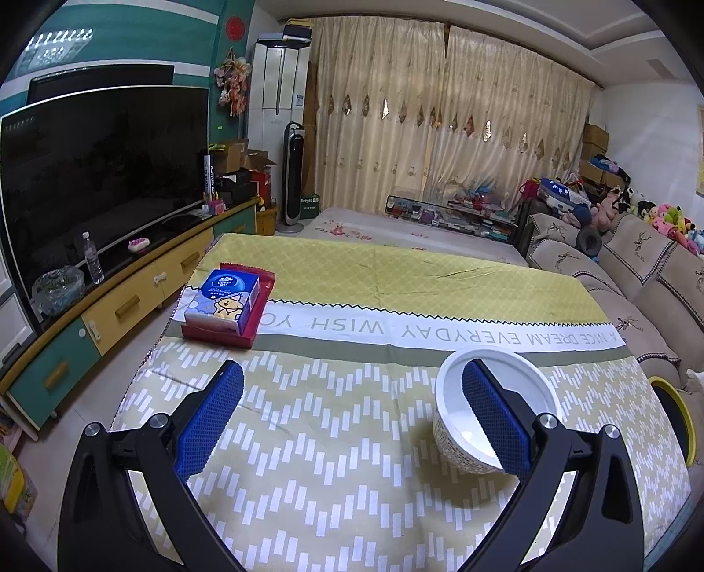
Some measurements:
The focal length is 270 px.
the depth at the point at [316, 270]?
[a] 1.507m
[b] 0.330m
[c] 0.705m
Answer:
b
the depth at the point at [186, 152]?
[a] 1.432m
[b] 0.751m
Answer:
a
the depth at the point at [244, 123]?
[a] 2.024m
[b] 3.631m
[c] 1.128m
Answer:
a
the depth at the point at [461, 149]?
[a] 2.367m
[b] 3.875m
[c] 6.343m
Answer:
a
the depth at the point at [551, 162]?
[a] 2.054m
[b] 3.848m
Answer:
a
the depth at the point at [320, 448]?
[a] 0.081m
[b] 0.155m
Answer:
b
